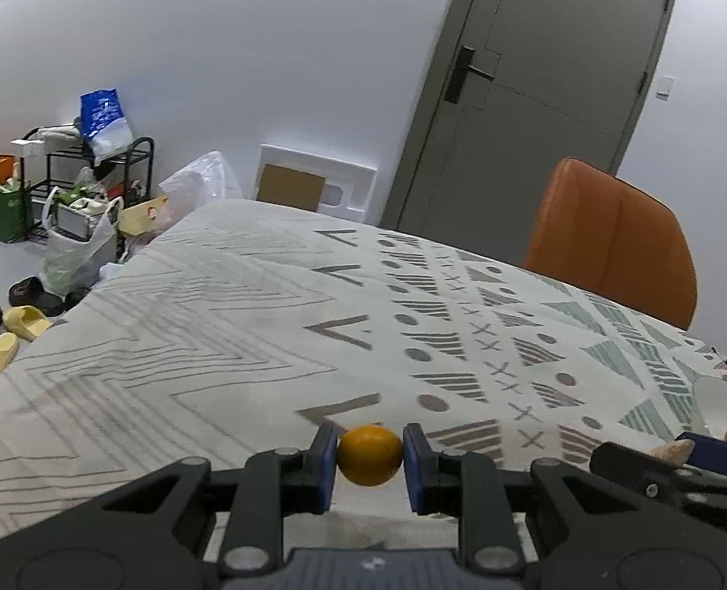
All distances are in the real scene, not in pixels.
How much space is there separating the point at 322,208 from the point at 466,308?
135.8 centimetres

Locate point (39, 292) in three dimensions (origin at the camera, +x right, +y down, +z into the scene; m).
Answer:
(-1.177, -0.037, 1.225)

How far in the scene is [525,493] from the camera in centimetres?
8.8

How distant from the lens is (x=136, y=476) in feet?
0.479

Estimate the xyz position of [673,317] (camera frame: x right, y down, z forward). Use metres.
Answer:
(0.652, 0.033, 0.726)

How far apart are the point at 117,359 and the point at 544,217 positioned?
2.088 ft

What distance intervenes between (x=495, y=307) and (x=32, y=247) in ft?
6.469

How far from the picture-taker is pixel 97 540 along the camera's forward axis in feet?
0.173

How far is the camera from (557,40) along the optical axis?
4.306ft

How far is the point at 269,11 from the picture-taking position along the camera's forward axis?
1.305 m

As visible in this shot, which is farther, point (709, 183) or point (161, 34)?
point (161, 34)

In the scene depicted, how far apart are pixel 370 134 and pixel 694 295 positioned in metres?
1.228

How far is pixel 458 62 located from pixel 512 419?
1.516 m

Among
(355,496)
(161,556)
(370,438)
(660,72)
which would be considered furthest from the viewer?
(660,72)

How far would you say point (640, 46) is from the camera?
49.94 inches

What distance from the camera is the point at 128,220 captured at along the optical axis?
1.392 metres

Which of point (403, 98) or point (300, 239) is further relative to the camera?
point (403, 98)

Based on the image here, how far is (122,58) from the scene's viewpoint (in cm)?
135.0

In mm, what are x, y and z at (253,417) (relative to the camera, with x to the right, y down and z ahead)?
(-53, 58, 192)

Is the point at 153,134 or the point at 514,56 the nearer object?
the point at 514,56

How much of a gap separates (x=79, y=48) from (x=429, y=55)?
1467 millimetres

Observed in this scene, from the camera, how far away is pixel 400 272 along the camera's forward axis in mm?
384

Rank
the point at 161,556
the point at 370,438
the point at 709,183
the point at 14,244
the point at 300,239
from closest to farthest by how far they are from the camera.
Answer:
1. the point at 161,556
2. the point at 370,438
3. the point at 300,239
4. the point at 709,183
5. the point at 14,244
